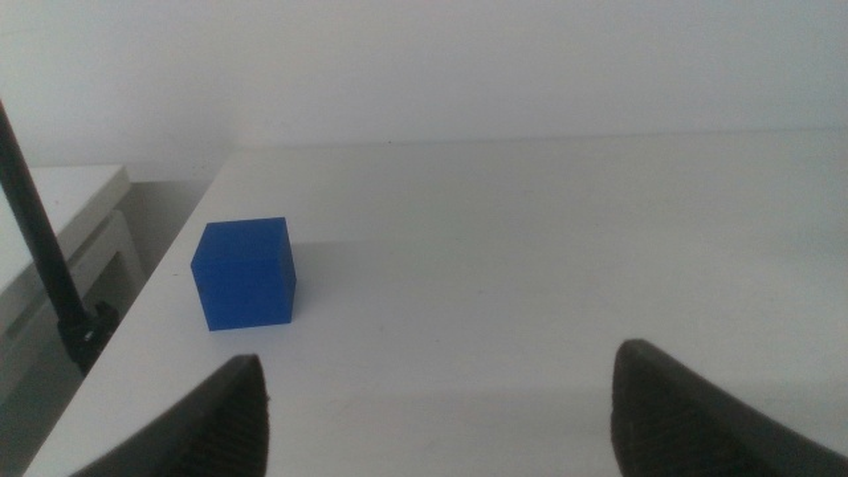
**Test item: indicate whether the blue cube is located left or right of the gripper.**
left

